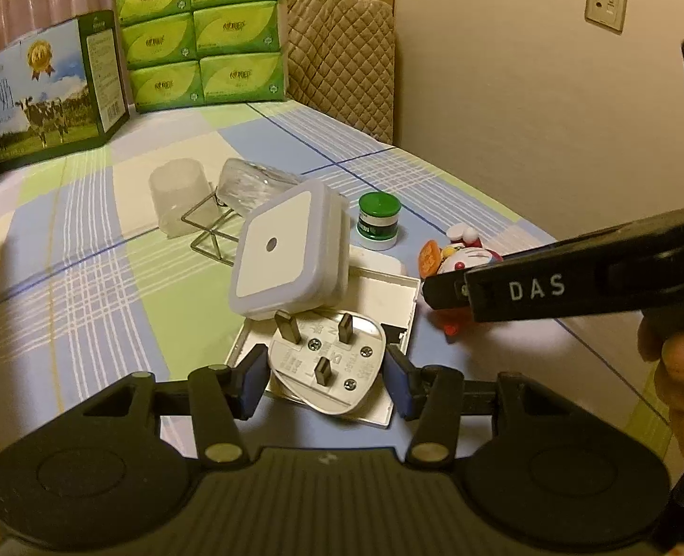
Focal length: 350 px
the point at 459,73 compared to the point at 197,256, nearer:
the point at 197,256
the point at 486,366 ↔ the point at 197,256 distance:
211mm
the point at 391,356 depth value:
134mm
